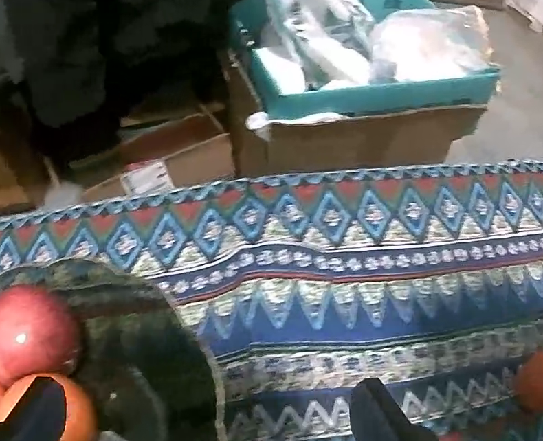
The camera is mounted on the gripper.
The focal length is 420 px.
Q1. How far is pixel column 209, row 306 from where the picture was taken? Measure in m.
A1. 0.29 m

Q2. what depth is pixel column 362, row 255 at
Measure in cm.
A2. 32 cm

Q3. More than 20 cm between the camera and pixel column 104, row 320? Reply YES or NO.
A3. YES

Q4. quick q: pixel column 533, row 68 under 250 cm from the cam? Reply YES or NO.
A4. YES

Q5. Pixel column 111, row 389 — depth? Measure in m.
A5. 0.26 m

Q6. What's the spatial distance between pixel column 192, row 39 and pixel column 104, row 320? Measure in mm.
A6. 430 mm

